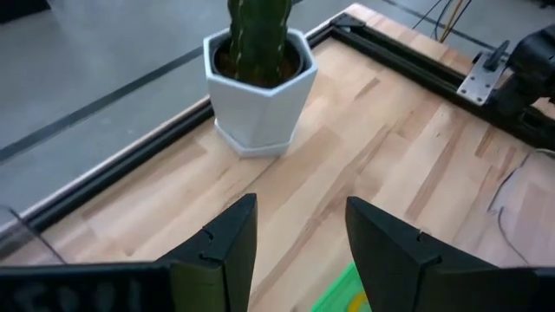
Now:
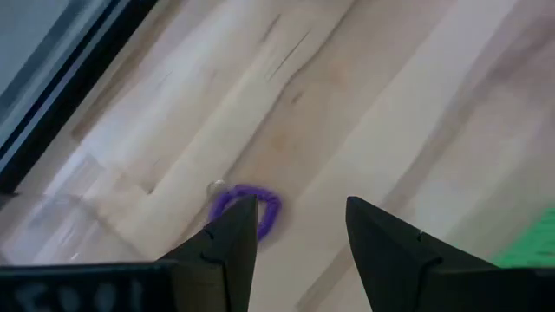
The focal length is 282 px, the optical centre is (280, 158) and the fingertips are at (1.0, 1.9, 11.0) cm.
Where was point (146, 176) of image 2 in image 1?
[129, 244]
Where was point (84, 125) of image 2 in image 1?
[92, 211]
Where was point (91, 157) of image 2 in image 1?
[91, 229]
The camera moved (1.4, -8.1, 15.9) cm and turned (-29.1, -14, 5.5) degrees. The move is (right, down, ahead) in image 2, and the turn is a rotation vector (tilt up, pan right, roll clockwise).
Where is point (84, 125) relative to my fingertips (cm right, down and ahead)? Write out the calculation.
Match in image 1: (92, 211)
Lens distortion: small
With the camera's turn undone = (92, 211) rotated by (29.1, 14, -5.5) degrees = (176, 79)
Parallax in x = 176 - 84 = 92 px
Pixels from centre = 176 - 280 = -104 px
Depth = (focal length * move right - pixels from centre * move ahead) / parallax = (282 * 1.4 - (-104) * 15.9) / 92 = (394.8 - (-1653.6)) / 92 = 2048.4 / 92 = 22.3 cm
Right of the camera ≈ -15.7 cm
Down from the camera ≈ -2.7 cm
Offset = (right, down, depth) - fingertips = (-15.7, -2.7, 22.3) - (1.0, 1.9, 11.0) = (-16.7, -4.6, 11.3) cm
Is that point where the fingertips would close? no
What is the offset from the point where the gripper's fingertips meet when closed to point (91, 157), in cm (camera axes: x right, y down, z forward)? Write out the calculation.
Match in image 1: (91, 229)
Lens distortion: small
With the camera's turn undone = (91, 229) rotated by (29.1, 14, -5.5) degrees = (180, 95)
Parallax in x = 180 - 91 = 89 px
Pixels from centre = 180 - 280 = -100 px
Depth = (focal length * move right - pixels from centre * move ahead) / parallax = (282 * 1.4 - (-100) * 15.9) / 89 = (394.8 - (-1590)) / 89 = 1984.8 / 89 = 22.3 cm
Right of the camera = (x - centre x) * depth / focal length = (91 - 280) * 22.3 / 282 = -14.9 cm
Down from the camera = (y - centre y) * depth / focal length = (157 - 158) * 22.3 / 282 = -0.1 cm
Offset = (right, down, depth) - fingertips = (-14.9, -0.1, 22.3) - (1.0, 1.9, 11.0) = (-15.9, -2.0, 11.3) cm
Is that point where the fingertips would close? no
